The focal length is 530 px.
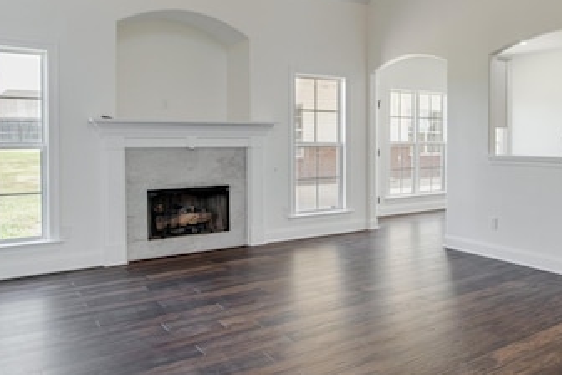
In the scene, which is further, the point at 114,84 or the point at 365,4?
the point at 365,4

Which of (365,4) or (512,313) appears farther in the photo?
(365,4)

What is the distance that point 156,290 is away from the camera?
4823 mm

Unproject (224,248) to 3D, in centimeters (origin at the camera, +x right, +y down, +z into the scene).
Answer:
(-59, 67, 638)

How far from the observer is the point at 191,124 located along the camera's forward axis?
5969 millimetres

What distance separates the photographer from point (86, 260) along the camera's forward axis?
5.66 meters

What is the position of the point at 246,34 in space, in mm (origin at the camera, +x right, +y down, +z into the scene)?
(-380, -1807, 6253)

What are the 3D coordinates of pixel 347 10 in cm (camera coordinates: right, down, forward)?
(88, -235, 680)

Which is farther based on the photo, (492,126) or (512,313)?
(492,126)

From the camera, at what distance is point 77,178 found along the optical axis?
18.2ft

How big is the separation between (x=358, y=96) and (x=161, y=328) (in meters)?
4.20

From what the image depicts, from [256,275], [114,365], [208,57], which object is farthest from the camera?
[208,57]

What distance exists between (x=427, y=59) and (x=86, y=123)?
5.49 metres

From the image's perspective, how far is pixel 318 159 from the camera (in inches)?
273

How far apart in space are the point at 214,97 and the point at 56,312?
10.9 feet

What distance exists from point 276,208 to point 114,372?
141 inches

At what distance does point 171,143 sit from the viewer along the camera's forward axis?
19.5ft

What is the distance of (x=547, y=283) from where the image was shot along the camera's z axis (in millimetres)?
4388

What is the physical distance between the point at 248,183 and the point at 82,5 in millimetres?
2504

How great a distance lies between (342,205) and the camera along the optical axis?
7.11 meters

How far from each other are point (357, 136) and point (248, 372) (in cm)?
443

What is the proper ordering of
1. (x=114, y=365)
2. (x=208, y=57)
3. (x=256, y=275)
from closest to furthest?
(x=114, y=365) < (x=256, y=275) < (x=208, y=57)

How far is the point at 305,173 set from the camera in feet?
22.5
